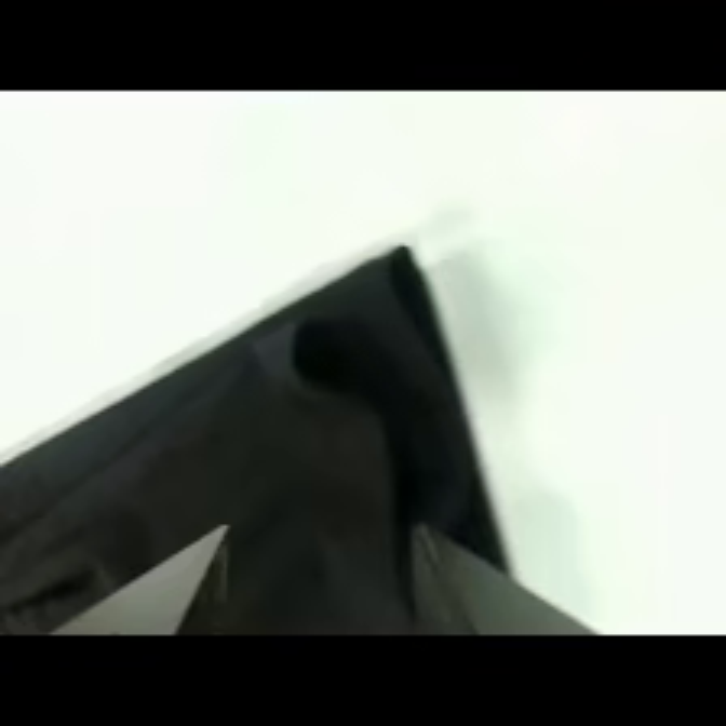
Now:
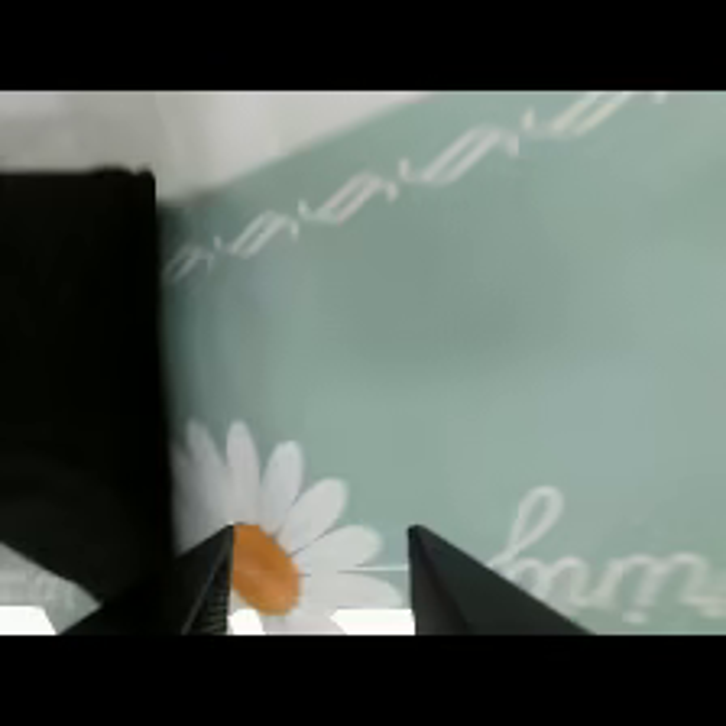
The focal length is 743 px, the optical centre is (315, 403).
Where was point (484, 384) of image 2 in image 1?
out of view
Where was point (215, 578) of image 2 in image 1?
on the gripper
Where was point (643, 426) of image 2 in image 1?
out of view
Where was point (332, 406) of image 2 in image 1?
out of view
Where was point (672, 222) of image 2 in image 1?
out of view
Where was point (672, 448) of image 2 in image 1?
out of view
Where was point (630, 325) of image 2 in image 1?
out of view
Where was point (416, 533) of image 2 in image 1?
on the gripper
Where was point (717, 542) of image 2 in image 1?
out of view
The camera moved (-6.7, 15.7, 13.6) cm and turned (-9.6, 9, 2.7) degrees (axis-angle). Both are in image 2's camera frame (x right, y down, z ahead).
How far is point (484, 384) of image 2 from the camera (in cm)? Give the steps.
Match in image 1: out of view, so can't triangulate
Estimated depth ≈ 21.4 cm
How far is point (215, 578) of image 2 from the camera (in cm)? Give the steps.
Match in image 1: it moves with the camera, so can't triangulate
Estimated depth ≈ 16.8 cm
